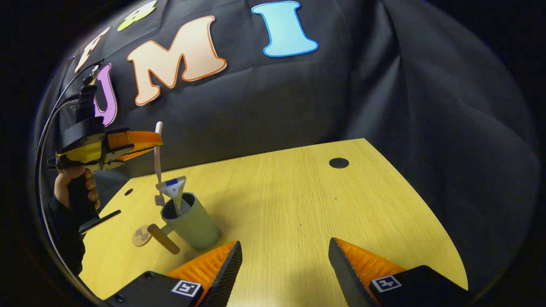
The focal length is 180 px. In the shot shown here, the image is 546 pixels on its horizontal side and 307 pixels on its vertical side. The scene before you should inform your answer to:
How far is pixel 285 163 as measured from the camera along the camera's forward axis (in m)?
0.475

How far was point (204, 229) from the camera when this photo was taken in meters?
0.236

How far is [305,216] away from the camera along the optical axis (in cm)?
28.0

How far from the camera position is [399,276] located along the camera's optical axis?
4.8 cm

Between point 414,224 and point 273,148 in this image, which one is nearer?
point 414,224

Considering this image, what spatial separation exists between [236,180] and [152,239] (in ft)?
0.930

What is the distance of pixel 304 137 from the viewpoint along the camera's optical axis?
1.795ft

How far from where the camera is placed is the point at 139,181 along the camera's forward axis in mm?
566

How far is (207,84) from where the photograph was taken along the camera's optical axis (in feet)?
1.491

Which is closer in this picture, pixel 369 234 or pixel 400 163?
pixel 369 234

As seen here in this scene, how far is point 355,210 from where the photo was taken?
0.840 ft

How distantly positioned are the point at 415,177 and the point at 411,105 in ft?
0.967

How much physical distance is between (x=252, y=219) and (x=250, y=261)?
0.100 meters

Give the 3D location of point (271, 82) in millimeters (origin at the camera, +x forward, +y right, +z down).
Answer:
(457, -8, -232)

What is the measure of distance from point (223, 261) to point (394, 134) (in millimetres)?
607

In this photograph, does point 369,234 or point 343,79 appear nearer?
point 369,234

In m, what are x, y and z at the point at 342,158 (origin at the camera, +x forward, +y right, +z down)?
(0.429, 0.183, 0.013)

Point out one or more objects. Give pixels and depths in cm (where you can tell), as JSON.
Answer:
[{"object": "wooden handle", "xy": [166, 239], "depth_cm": 19.3}, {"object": "pale green cup", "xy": [195, 225], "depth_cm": 22.4}, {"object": "toothpaste tube", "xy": [173, 187], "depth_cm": 22.3}, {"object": "round brown coaster", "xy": [141, 237]}, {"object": "yellow wooden table", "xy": [306, 205], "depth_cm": 30.5}, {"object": "toothbrush", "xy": [158, 158]}]
